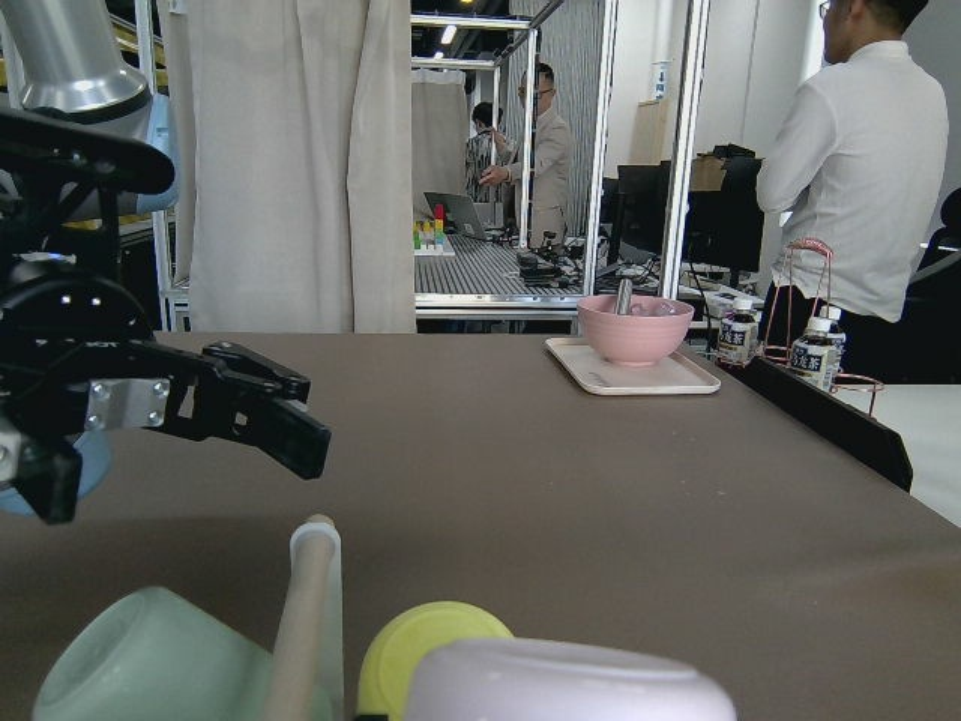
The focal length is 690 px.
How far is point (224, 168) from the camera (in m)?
1.868
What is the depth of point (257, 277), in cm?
192.0
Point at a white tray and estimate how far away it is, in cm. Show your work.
Pixel: (671, 376)
Edges: (561, 362), (720, 385)
Span in pixels = sqrt((720 - 561)**2 + (385 - 362)**2) = 161 px
Physical span ~ 26.2 cm
Distance from the camera = focal length * physical span / span in pixels = 690 * 26.2 / 161 = 112.3 cm
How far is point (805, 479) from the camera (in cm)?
76.4
